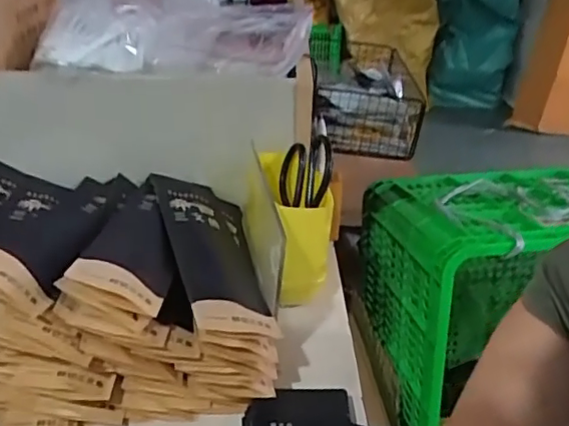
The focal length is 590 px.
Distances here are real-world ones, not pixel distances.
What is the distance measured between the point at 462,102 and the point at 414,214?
164.9cm

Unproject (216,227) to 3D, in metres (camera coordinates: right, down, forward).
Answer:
(-0.069, 0.015, 0.599)

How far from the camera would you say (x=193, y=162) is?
898mm

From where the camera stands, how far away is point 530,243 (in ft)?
2.299

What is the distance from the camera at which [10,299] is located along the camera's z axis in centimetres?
43.6

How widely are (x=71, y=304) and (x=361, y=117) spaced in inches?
17.33

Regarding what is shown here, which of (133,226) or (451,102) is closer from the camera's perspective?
(133,226)

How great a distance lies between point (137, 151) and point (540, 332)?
623 millimetres

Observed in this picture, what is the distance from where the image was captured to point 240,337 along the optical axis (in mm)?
450

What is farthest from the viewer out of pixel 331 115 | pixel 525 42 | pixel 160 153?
pixel 525 42

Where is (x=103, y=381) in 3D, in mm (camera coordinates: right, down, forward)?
(-142, 132, 460)

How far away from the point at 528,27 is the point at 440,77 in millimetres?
359

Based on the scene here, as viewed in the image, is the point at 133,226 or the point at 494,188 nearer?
the point at 133,226

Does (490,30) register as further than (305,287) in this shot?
Yes

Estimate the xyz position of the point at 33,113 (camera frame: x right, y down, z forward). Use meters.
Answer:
(-0.329, -0.130, 0.769)

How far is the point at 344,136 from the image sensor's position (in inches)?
29.72

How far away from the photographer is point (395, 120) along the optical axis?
75.7 centimetres

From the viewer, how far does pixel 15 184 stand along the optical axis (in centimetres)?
62.9

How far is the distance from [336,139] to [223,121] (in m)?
0.157

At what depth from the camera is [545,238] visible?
2.359ft

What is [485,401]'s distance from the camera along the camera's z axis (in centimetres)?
37.0

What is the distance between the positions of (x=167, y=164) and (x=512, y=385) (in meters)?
0.645

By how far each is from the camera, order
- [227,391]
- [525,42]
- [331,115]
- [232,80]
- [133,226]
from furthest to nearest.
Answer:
[525,42] → [331,115] → [232,80] → [133,226] → [227,391]
